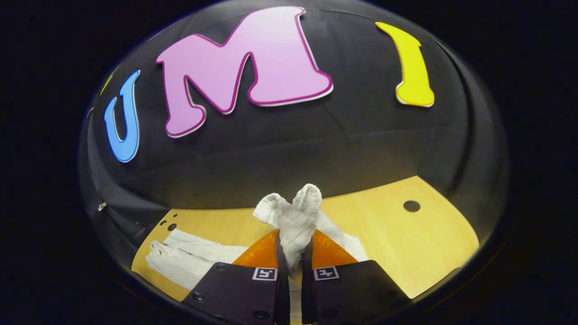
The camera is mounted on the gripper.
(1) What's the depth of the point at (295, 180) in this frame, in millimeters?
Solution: 440 mm
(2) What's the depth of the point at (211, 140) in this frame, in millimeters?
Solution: 353 mm
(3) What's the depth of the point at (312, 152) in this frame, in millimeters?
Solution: 388 mm
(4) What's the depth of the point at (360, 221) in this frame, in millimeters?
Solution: 348 mm
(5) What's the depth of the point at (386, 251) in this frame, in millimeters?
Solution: 221 mm
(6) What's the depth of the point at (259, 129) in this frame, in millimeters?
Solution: 346 mm
